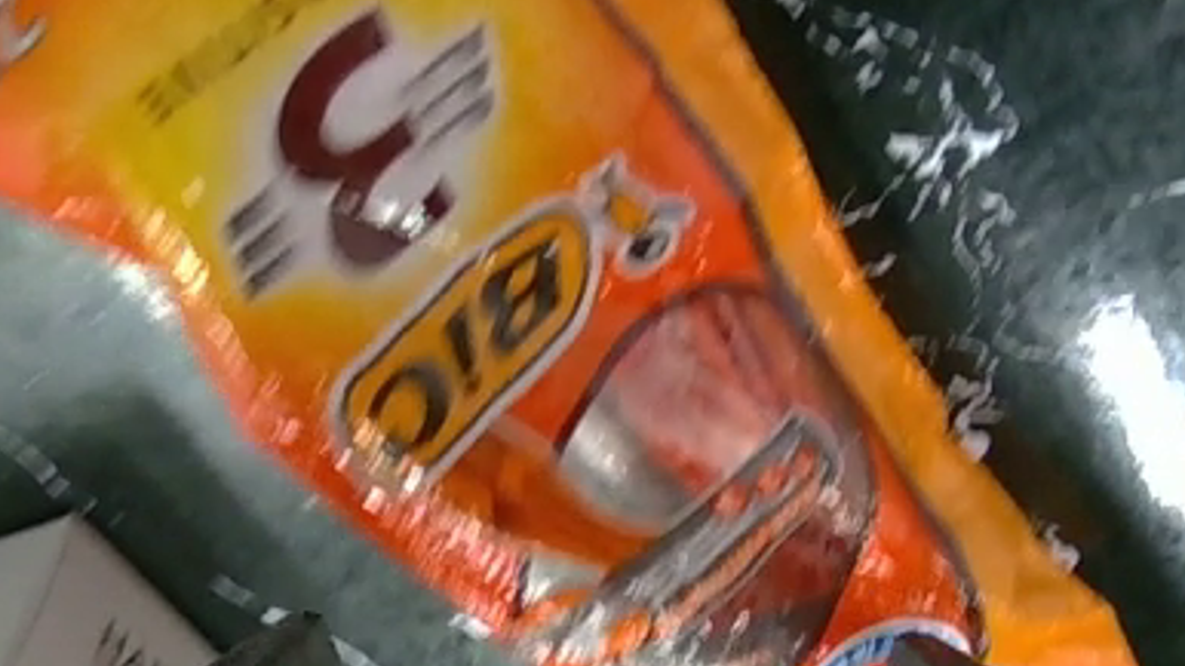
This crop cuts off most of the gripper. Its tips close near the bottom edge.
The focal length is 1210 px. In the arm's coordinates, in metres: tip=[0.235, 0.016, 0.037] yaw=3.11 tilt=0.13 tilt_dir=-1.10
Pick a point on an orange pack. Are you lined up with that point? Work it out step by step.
Orange pack: pixel (348, 38)
Where the gripper would land: (596, 660)
Offset right in the image ≈ -0.019 m
Offset up in the image ≈ 0.076 m
Image right, in the arm's axes = (cos(yaw), sin(yaw)) = (cos(3.11), sin(3.11)) = (-1.000, 0.032)
Image up, in the arm's axes = (-sin(yaw), cos(yaw)) = (-0.032, -1.000)
Move = offset right * image right + offset up * image up = -0.019 * (-1.000, 0.032) + 0.076 * (-0.032, -1.000) = (0.017, -0.077) m
Target = tip + move = (0.235, 0.016) + (0.017, -0.077) = (0.252, -0.061) m
Distance to move = sqrt(0.017^2 + (-0.077)^2) = 0.079 m
Lined up (within 0.02 m)? 0.079 >= 0.02, so no
